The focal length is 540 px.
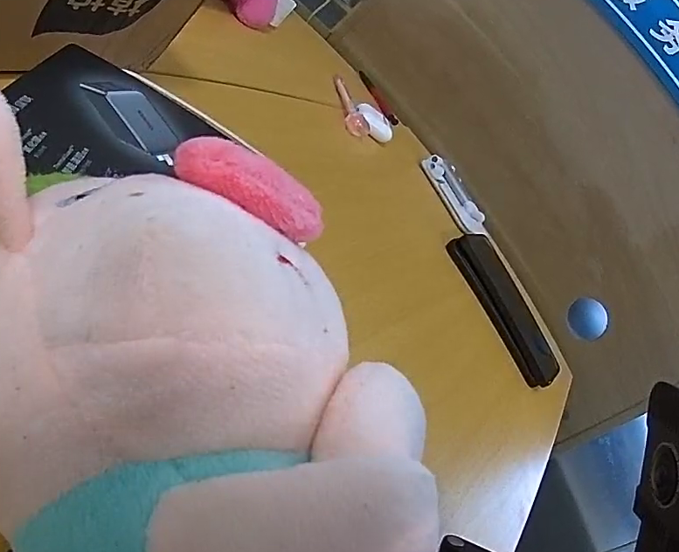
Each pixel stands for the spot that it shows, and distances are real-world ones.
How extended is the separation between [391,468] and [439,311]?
34.1 cm

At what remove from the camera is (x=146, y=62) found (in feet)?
1.026

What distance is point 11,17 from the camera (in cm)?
20.5

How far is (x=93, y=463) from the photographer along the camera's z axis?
7.0 cm

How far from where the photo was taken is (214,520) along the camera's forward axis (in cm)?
6.7

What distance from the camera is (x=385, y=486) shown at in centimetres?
7.4

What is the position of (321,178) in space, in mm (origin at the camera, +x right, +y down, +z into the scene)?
(-11, -72, 398)

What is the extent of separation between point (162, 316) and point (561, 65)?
0.691m

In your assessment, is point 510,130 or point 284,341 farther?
point 510,130

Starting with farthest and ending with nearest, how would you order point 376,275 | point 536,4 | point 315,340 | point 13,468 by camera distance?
point 536,4
point 376,275
point 315,340
point 13,468

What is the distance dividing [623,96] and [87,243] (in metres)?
0.692

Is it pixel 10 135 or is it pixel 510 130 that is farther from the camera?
pixel 510 130

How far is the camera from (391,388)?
0.305 feet

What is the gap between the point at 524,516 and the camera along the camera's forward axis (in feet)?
1.128

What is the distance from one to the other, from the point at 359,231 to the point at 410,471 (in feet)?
1.040

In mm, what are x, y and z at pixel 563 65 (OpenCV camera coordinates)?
(294, -279, 618)

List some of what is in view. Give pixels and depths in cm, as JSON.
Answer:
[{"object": "pale pink plush pig", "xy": [176, 433], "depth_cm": 7.3}]

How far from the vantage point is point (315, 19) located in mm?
761
